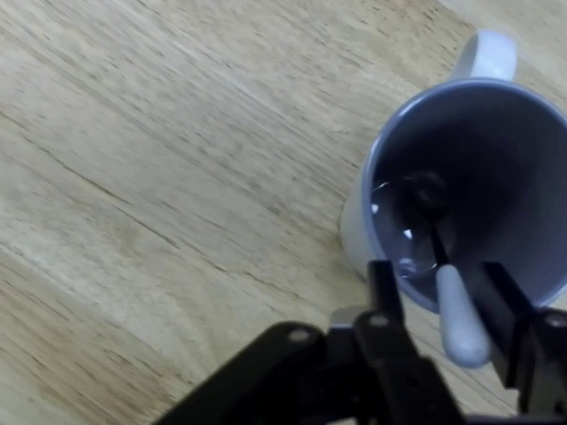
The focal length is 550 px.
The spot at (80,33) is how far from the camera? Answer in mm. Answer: Estimated at 317 millimetres.
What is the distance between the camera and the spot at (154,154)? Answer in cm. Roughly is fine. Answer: The spot at (154,154) sits about 31 centimetres away.
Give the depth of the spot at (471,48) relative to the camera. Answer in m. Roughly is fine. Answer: Looks like 0.22 metres.
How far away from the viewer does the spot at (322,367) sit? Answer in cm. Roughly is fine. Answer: Roughly 11 centimetres from the viewpoint.
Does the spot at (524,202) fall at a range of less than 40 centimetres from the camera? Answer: yes
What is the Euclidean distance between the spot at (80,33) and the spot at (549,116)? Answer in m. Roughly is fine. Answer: They're about 0.25 metres apart.
